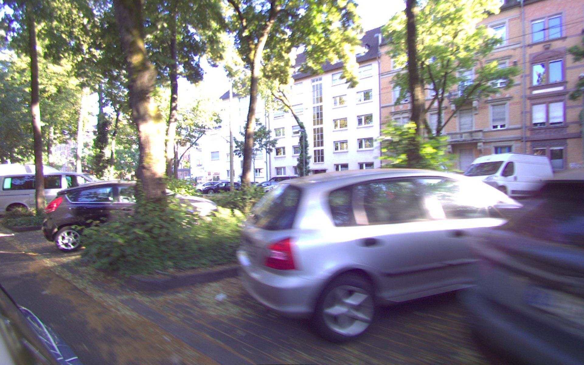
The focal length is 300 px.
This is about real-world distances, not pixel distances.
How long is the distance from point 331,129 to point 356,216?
3483 centimetres

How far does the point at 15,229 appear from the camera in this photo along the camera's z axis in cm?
989

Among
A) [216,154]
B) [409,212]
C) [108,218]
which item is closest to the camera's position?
[409,212]

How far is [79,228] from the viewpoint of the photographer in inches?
266

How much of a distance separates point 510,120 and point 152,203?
3127 cm

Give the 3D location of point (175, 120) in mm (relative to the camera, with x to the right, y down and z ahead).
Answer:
(-12130, -6397, 32966)

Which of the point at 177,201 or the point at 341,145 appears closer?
the point at 177,201

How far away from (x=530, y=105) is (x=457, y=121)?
5.56 m

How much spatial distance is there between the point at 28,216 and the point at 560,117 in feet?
116

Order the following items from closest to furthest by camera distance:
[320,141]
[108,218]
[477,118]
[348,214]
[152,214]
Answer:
[348,214] → [152,214] → [108,218] → [477,118] → [320,141]

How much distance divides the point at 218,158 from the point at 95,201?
44.6 meters

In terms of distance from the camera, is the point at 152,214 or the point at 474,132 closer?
the point at 152,214

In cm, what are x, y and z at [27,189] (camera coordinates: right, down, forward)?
(-1082, 32, 1262)

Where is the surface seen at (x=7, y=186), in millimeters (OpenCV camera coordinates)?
(-11419, 201, 12383)

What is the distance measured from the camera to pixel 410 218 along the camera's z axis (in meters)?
3.16

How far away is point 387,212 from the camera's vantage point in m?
3.74

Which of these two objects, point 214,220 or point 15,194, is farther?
point 15,194

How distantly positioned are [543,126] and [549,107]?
1502mm

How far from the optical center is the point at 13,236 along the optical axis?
911 cm

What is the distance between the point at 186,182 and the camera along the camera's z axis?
212 inches

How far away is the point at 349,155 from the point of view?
36667 millimetres

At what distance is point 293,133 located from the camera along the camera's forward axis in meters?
42.2

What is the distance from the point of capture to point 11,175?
12586 millimetres
